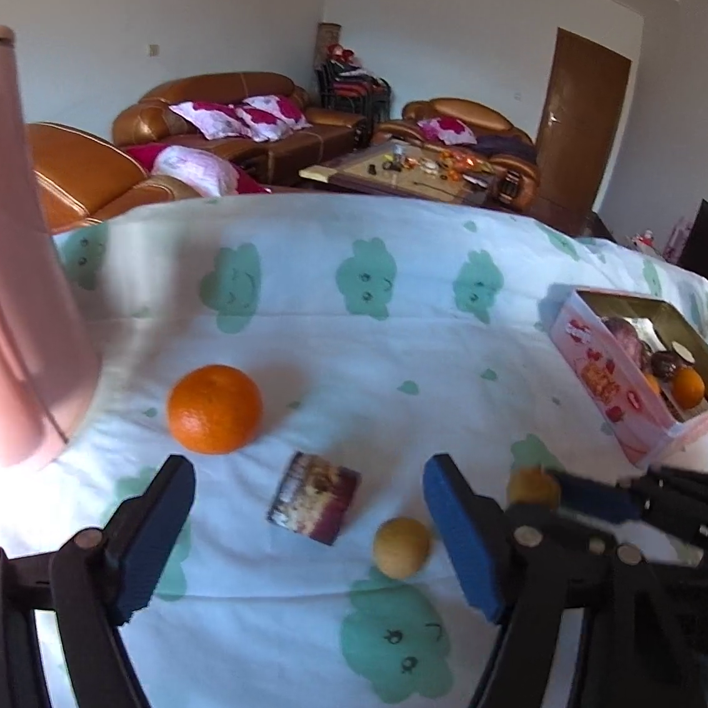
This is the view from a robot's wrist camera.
### With col = 1 - int(2 * x / width), which index would the pink tin box at (623, 395) get, column 1 or column 0?
Column 0

### Suppose the pink tin box at (623, 395) and a cup placed at the exact middle of the image trade positions. Which way does the pink tin box at (623, 395) travel, left or right?
Left

### Splitting the image down the middle, would the left piece hold more or less of the orange at (214, 407) than the right piece?
More

